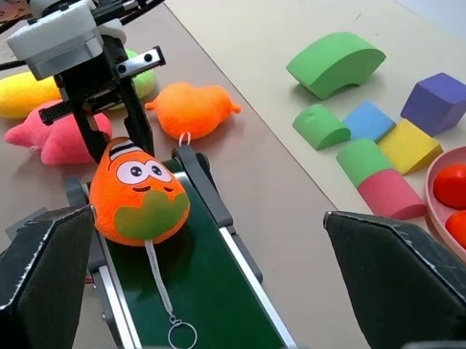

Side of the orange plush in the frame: left.
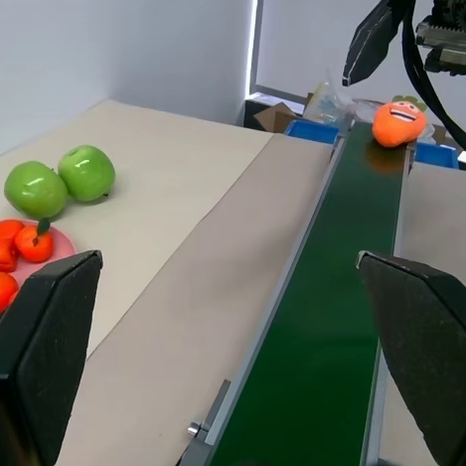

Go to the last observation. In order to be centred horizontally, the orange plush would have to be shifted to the left.
